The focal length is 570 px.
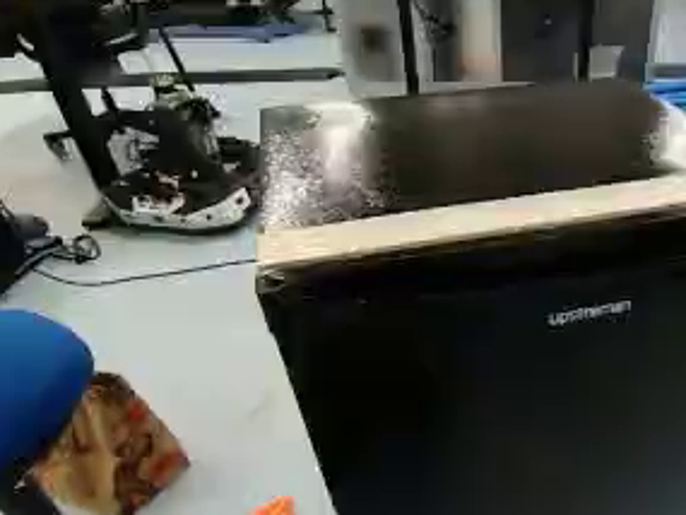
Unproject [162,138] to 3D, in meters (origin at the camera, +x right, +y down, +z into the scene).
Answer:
(-0.607, -0.398, 2.482)

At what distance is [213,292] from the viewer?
206.9cm

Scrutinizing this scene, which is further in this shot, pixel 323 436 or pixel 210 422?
pixel 210 422

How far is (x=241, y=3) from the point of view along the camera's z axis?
5.646m

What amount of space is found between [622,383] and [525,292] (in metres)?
0.144

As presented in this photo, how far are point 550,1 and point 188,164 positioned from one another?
1872 millimetres

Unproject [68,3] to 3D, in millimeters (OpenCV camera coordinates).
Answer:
(-770, -724, 2210)

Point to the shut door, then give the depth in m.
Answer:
[557,436], 0.472 m

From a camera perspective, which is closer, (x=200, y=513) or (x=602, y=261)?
(x=602, y=261)

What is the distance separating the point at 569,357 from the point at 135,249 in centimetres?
219.6

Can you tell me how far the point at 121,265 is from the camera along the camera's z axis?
2330 millimetres

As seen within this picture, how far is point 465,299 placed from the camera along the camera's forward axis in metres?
0.401

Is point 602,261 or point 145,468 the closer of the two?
point 602,261

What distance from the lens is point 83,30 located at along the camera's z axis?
2.668m

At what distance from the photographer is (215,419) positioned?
150.7 centimetres

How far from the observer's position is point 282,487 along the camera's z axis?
126.0 centimetres

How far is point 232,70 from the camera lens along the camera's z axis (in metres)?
4.766

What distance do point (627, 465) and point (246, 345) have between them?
4.536 ft
